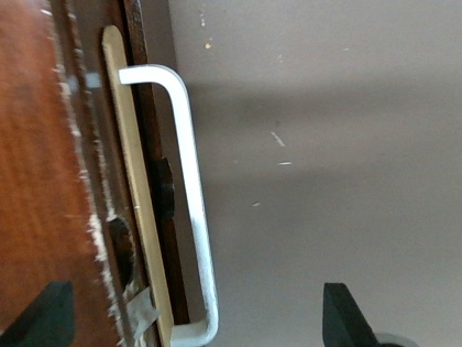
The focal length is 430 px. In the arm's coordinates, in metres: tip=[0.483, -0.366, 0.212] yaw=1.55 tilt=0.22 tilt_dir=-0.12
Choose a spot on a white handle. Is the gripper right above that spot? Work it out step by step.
White handle: pixel (189, 336)
Spot straight below the gripper: (208, 211)
Gap right in the picture ~ -0.012 m
Gap up in the picture ~ -0.069 m
Picture right, in the arm's axes = (cos(yaw), sin(yaw)) = (cos(1.55), sin(1.55)) = (0.021, 1.000)
Picture up, in the arm's axes = (-sin(yaw), cos(yaw)) = (-1.000, 0.021)
Move = gap right * picture right + gap up * picture up = -0.012 * (0.021, 1.000) + (-0.069) * (-1.000, 0.021) = (0.069, -0.013) m
New position = tip + move = (0.483, -0.366) + (0.069, -0.013) = (0.552, -0.379) m
Length of the move = sqrt(0.069**2 + (-0.013)**2) = 0.070 m
Lined up (within 0.02 m)? 0.070 >= 0.02, so no
